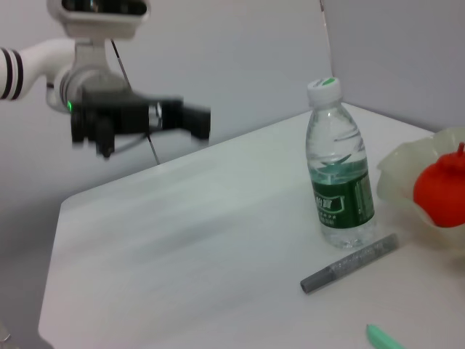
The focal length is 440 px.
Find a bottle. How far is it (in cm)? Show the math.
Location: (336, 154)
Endpoints: (323, 79), (351, 247)
Apparent size = √((351 - 323)² + (247 - 79)²) = 170 px
Real size ≈ 17.9 cm
Depth = focal length · real size / apparent size = 440 · 17.9 / 170 = 46.3 cm
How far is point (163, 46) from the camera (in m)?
0.810
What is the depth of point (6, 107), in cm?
76.7
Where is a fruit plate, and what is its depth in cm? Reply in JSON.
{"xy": [401, 167], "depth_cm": 50.7}
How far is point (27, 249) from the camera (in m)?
0.864
